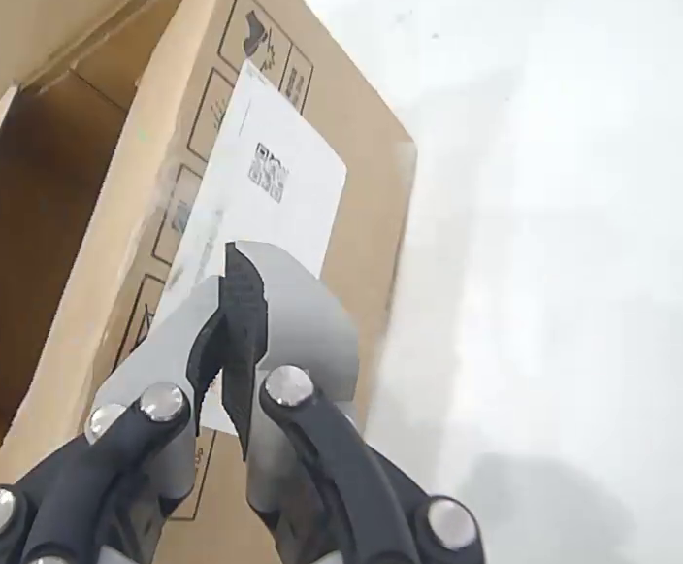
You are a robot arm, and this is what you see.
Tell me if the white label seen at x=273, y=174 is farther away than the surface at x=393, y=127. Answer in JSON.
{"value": false}

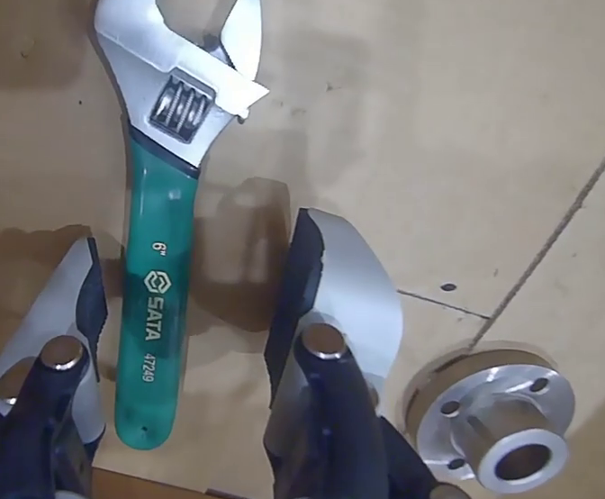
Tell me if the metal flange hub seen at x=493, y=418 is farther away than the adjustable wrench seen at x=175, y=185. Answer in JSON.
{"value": true}

